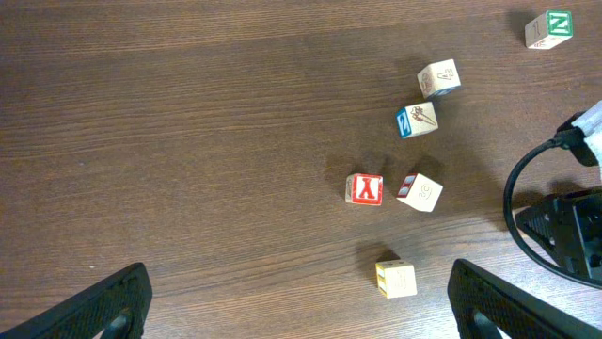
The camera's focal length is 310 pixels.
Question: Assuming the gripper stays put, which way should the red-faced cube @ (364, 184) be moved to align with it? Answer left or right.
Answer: left

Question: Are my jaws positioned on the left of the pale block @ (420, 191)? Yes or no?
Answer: yes

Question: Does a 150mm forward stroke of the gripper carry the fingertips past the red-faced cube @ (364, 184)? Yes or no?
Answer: no

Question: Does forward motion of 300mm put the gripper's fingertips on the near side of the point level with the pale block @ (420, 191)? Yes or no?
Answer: no

